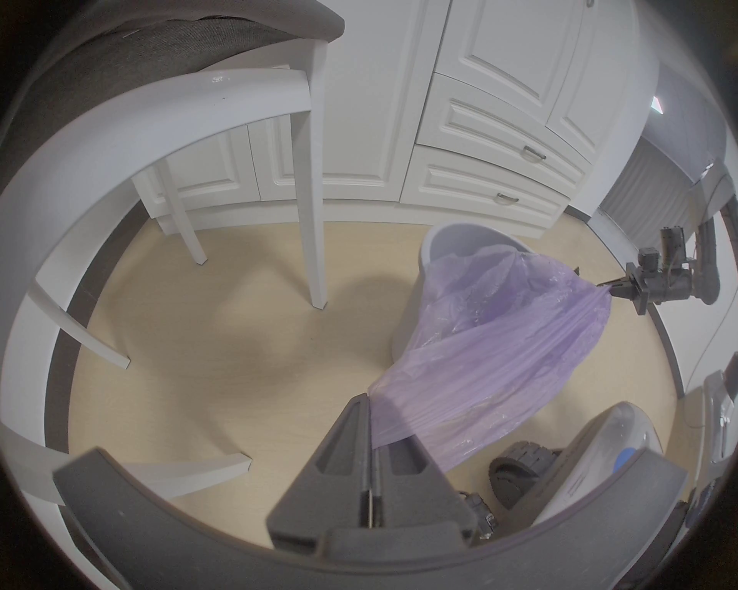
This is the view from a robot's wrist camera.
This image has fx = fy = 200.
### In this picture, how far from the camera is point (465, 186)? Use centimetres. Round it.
It's about 54 centimetres away.

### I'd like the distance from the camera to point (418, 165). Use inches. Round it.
19 inches from the camera.

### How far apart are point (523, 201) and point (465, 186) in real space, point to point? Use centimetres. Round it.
I get 29 centimetres.

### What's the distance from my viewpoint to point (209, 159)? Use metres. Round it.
It's roughly 0.35 metres from the lens.

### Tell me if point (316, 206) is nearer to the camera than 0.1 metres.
no

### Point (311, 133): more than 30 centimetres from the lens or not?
no

